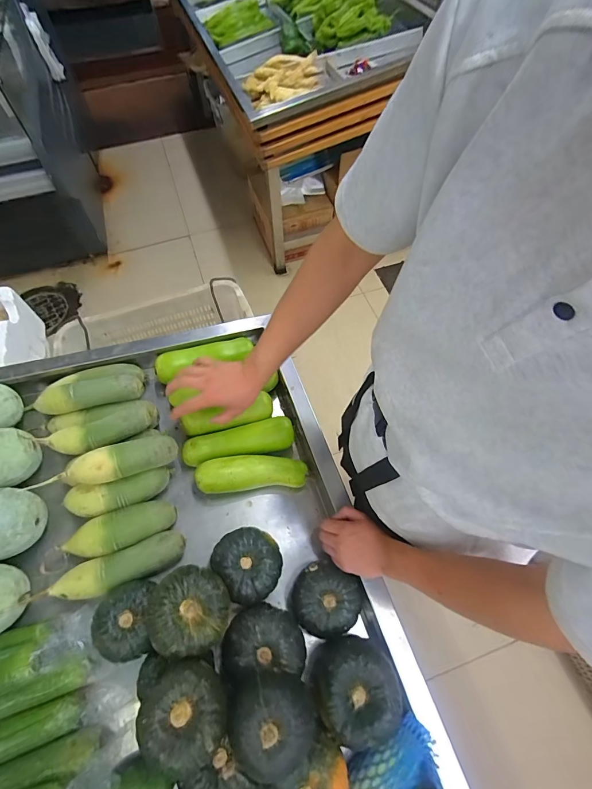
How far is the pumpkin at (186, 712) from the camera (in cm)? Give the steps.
Edges: (181, 660), (180, 780)
Physical size ≈ 15.0 cm
Size in the image = √((181 - 180)² + (780 - 660)²) = 120 px
Focal length ≈ 360 px
Depth = focal length · physical size / size in the image = 360 · 15.0 / 120 = 45.0 cm
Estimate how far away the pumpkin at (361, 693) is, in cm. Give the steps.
Edges: (336, 638), (378, 746)
Physical size ≈ 17.1 cm
Size in the image = √((378 - 336)² + (746 - 638)²) = 116 px
Depth = focal length · physical size / size in the image = 360 · 17.1 / 116 = 53.1 cm
